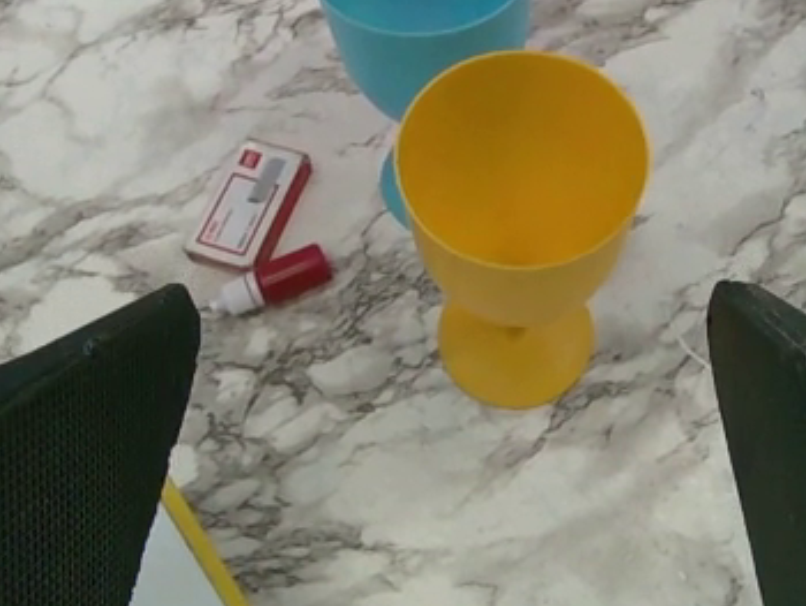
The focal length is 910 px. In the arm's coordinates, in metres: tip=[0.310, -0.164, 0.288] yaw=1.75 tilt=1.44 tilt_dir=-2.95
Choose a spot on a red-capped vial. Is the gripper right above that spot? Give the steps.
Red-capped vial: pixel (300, 270)
Spot straight below the gripper: (494, 581)
Offset right in the picture ~ -0.094 m
Offset up in the picture ~ 0.138 m
Picture right, in the arm's axes = (cos(yaw), sin(yaw)) = (cos(1.75), sin(1.75)) = (-0.178, 0.984)
Picture up, in the arm's axes = (-sin(yaw), cos(yaw)) = (-0.984, -0.178)
Move = offset right * picture right + offset up * picture up = -0.094 * (-0.178, 0.984) + 0.138 * (-0.984, -0.178) = (-0.119, -0.117) m
Goal = tip + move = (0.310, -0.164) + (-0.119, -0.117) = (0.191, -0.281) m
Distance to move = sqrt((-0.119)**2 + (-0.117)**2) = 0.167 m
Lined up (within 0.02 m)? 0.167 >= 0.02, so no
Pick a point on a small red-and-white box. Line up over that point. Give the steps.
Small red-and-white box: pixel (254, 192)
Spot straight below the gripper: (494, 581)
Offset right in the picture ~ -0.122 m
Offset up in the picture ~ 0.183 m
Picture right, in the arm's axes = (cos(yaw), sin(yaw)) = (cos(1.75), sin(1.75)) = (-0.178, 0.984)
Picture up, in the arm's axes = (-sin(yaw), cos(yaw)) = (-0.984, -0.178)
Move = offset right * picture right + offset up * picture up = -0.122 * (-0.178, 0.984) + 0.183 * (-0.984, -0.178) = (-0.158, -0.153) m
Goal = tip + move = (0.310, -0.164) + (-0.158, -0.153) = (0.152, -0.317) m
Distance to move = sqrt((-0.158)**2 + (-0.153)**2) = 0.220 m
Lined up before moving (within 0.02 m)? 0.220 >= 0.02, so no
